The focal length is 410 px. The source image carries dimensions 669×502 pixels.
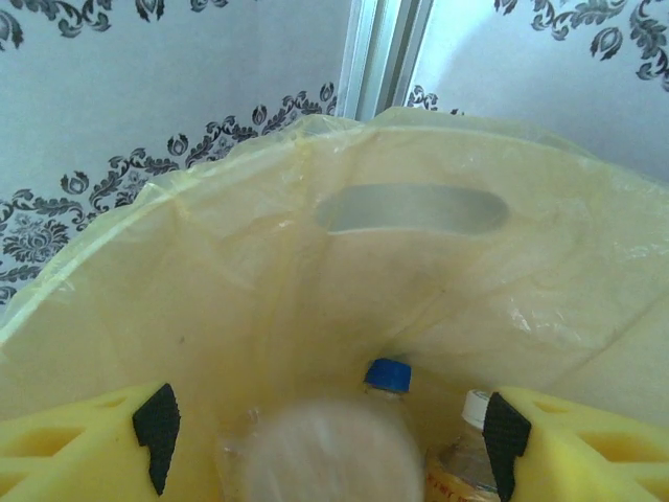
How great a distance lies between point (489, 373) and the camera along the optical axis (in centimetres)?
25.1

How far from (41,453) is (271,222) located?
0.322ft

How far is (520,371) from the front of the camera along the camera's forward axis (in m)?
0.24

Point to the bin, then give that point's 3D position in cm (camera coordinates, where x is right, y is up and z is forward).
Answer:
(502, 303), at (9.2, -2.6, 21.7)

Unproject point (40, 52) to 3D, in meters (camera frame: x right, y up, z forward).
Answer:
(-0.119, 0.084, 0.169)

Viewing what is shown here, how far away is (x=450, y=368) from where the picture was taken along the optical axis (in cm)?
26.5

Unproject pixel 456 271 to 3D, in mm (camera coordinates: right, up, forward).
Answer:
(66, -9, 212)

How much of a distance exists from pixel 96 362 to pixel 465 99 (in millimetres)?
265

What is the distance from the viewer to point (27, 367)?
93mm

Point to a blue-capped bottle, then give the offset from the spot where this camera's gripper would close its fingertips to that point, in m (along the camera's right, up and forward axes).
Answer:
[387, 374], offset (0.039, -0.046, 0.181)

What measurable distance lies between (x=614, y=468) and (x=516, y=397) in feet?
0.08

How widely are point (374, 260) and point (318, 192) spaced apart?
2.44 inches

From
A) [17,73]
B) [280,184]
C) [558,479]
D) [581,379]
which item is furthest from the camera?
[581,379]

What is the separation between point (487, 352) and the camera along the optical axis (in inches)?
9.55

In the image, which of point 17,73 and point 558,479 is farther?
point 17,73

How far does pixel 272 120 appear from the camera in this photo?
28.5cm

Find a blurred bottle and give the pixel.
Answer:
(335, 460)

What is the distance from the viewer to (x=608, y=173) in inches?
6.18

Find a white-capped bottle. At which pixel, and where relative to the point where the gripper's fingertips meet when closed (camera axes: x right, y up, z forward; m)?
[477,403], offset (0.092, -0.058, 0.161)

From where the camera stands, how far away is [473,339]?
24.2cm

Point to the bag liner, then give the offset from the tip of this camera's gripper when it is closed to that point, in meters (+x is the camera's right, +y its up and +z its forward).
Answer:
[209, 272], offset (-0.041, 0.028, 0.047)

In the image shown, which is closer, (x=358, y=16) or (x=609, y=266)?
(x=609, y=266)
